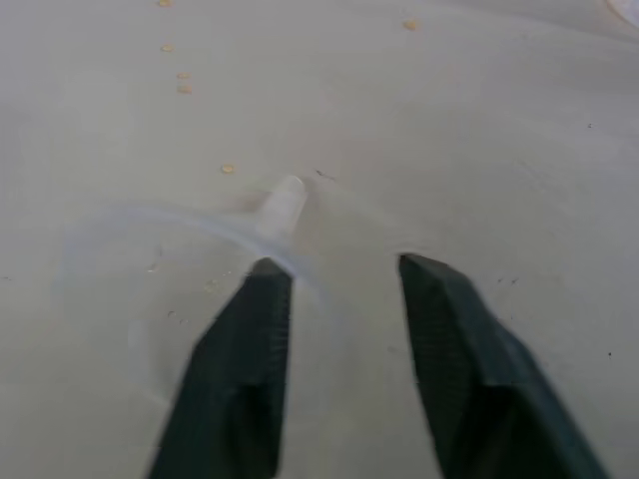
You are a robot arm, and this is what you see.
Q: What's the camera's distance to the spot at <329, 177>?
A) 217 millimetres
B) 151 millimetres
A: B
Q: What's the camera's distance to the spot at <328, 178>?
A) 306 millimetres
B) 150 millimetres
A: B
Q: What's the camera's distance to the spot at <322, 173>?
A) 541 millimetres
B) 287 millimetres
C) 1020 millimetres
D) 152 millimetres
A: D
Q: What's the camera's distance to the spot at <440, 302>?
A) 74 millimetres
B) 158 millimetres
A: A
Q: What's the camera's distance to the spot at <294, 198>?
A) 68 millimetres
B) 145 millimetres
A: B
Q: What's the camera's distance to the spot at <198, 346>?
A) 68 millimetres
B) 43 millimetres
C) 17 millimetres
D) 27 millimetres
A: A
